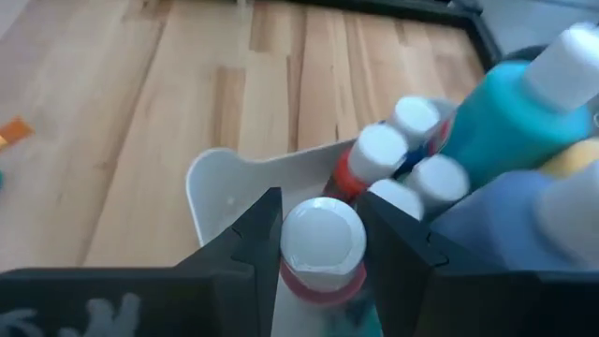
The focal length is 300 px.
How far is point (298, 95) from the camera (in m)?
0.311
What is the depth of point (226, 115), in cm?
28.3
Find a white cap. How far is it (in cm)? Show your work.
Location: (323, 233)
Edge pixels: (323, 197), (323, 291)
Apparent size = 291 - 197 = 94 px
Physical size ≈ 2.8 cm
Distance from the camera = focal length × physical size / apparent size = 300 × 2.8 / 94 = 8.9 cm
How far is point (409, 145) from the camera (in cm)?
17.0
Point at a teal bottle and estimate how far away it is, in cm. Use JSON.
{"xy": [522, 117], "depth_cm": 13.0}
